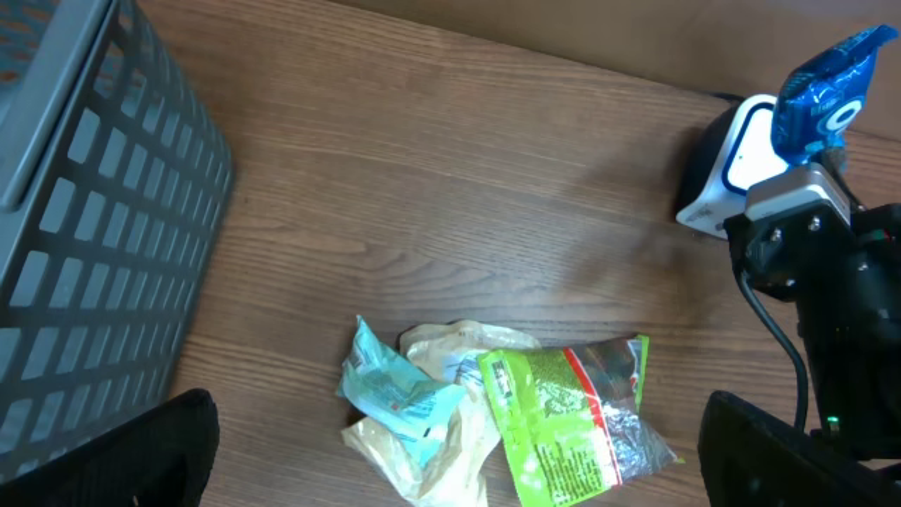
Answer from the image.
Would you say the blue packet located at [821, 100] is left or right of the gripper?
right
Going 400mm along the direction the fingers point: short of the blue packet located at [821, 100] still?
No
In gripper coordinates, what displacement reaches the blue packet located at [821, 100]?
223mm right, 36mm up, 216mm forward
